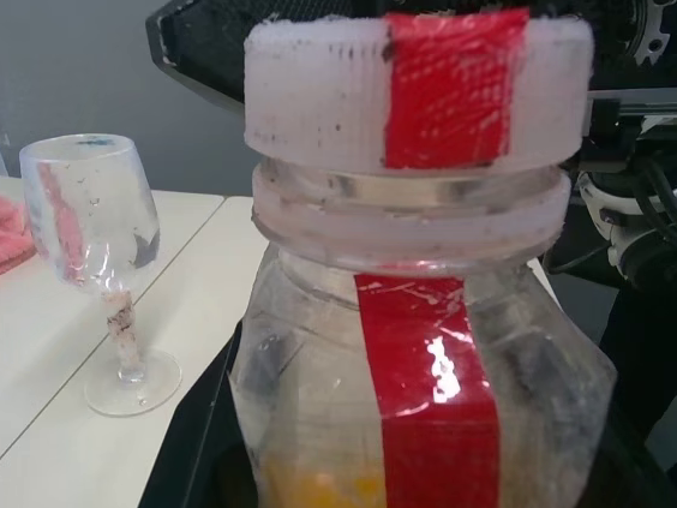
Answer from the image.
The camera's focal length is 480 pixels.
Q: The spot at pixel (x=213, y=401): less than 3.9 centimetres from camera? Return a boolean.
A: False
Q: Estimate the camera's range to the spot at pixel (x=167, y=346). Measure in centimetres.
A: Around 37.3 centimetres
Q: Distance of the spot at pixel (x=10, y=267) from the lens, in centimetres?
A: Around 46.9 centimetres
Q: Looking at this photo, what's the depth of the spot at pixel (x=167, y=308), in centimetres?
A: Around 41.7 centimetres
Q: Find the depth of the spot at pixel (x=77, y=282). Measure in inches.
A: Around 10.3 inches
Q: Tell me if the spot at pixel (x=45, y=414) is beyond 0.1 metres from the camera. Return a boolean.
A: True
